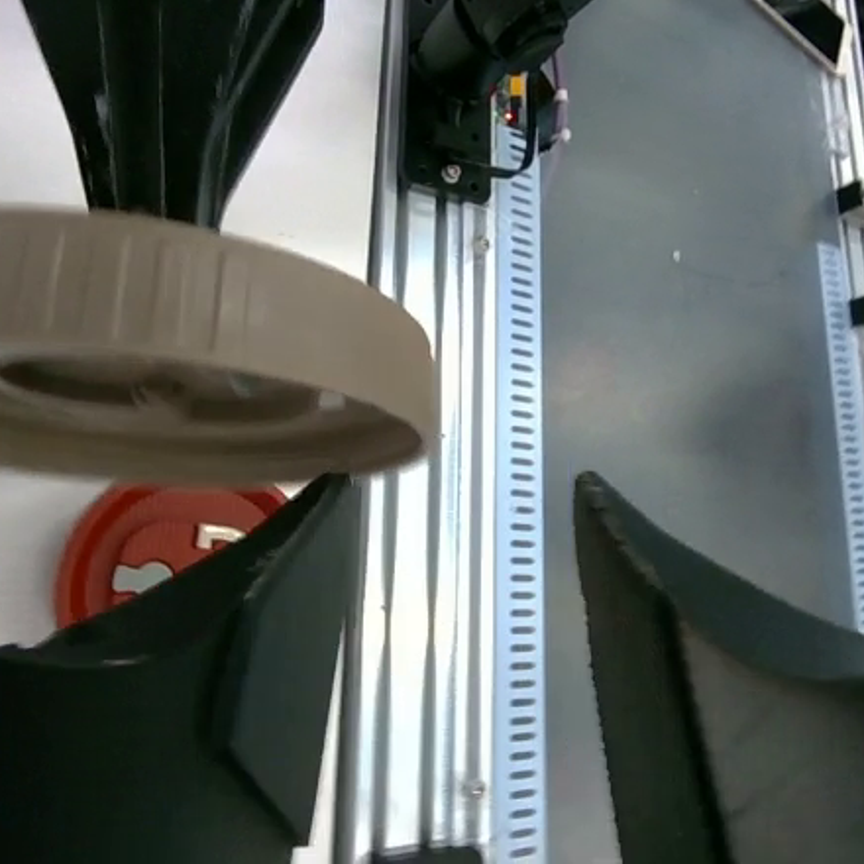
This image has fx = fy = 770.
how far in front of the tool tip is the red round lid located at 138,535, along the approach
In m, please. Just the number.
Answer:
0.086
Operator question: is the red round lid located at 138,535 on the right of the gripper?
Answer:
No.
